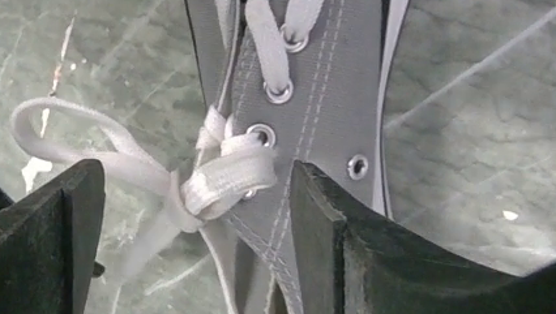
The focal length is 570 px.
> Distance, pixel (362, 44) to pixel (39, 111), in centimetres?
Approximately 20.1 cm
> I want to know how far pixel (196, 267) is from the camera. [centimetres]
Approximately 28.2 cm
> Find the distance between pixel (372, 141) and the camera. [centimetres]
Approximately 18.7 cm
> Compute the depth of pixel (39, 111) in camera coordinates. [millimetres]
Approximately 298 mm
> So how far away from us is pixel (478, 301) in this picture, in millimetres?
Approximately 48 mm
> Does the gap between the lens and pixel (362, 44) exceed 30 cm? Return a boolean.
False
